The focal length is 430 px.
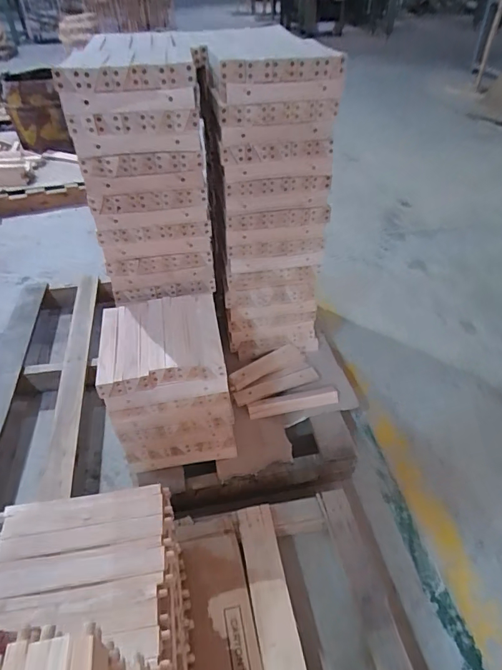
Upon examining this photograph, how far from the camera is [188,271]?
108.6 cm

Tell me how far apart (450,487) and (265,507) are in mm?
492

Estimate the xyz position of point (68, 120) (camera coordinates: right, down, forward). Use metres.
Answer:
(-0.387, -0.456, 0.919)

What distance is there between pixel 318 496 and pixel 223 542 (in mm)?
242

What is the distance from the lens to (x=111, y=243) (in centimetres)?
103.5

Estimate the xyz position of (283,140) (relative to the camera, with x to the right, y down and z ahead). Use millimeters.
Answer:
(69, -410, 913)

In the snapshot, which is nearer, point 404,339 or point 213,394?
point 213,394

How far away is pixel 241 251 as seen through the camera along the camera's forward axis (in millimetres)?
1091

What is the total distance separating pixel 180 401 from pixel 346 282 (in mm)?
1056

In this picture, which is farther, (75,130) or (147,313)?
(147,313)

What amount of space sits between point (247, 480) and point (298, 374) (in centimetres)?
33.6

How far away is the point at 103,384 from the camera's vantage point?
0.854m

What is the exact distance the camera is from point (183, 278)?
109.6 cm

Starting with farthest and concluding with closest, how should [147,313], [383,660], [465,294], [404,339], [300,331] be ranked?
[465,294] → [404,339] → [300,331] → [147,313] → [383,660]

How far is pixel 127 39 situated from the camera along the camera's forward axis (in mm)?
1376

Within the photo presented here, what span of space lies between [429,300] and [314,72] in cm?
105.4

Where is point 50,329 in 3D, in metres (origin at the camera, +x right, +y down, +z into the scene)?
(-0.827, -0.022, 1.788)

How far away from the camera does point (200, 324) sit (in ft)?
3.394

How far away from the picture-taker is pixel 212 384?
906 mm

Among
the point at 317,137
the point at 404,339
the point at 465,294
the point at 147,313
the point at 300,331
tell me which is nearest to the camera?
the point at 317,137

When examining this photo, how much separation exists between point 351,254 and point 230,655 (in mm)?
1482

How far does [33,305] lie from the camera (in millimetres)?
1644

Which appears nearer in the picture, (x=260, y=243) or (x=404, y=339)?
(x=260, y=243)
